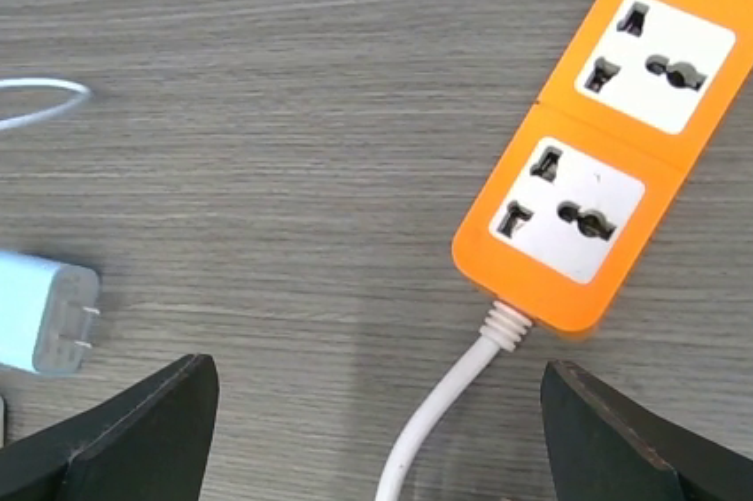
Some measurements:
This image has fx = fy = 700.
Split the photo with one vertical cut so the light blue plug and the orange socket strip land in different parts: is the light blue plug in the left or right part?
A: right B: left
B

After mirroring the image horizontally, which of the two has the smaller x coordinate, the orange socket strip or the light blue plug?
A: the orange socket strip B: the light blue plug
A

